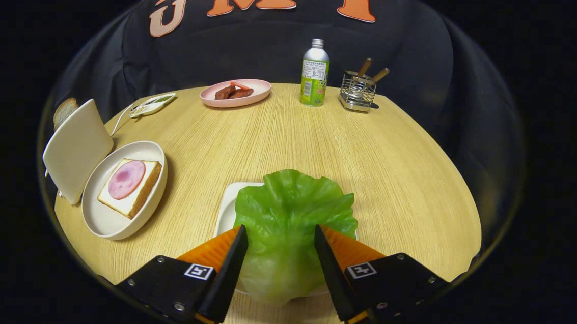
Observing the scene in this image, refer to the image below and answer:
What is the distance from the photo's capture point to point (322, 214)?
149 mm

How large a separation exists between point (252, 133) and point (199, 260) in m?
0.263

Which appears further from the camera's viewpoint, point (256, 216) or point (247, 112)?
point (247, 112)

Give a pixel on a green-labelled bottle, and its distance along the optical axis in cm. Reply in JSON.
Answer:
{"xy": [315, 73], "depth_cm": 32.6}

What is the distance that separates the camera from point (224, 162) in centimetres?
23.6

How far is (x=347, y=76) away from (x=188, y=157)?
0.431 m

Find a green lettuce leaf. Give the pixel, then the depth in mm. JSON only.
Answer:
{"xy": [287, 215], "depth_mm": 147}

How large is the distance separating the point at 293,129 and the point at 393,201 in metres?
0.228

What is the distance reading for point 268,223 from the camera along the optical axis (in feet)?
0.466

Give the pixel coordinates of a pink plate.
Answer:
(256,91)

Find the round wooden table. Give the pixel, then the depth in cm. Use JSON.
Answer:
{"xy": [410, 175], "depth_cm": 22.4}

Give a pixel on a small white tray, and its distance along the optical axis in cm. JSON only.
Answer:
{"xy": [229, 208], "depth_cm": 16.6}

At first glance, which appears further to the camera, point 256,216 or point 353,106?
point 353,106

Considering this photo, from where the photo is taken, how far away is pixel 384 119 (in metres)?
0.377

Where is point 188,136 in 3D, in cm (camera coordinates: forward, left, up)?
(29.0, 20.0, 6.0)

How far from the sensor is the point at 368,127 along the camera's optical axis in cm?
33.9

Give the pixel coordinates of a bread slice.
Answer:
(64, 111)

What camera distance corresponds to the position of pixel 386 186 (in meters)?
0.206

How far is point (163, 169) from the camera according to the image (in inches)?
6.79

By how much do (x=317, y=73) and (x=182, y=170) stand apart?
1.154ft

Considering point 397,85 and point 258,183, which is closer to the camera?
point 258,183

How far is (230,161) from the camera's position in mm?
238

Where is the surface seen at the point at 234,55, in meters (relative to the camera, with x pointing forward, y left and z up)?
(0.542, 0.222, 0.519)
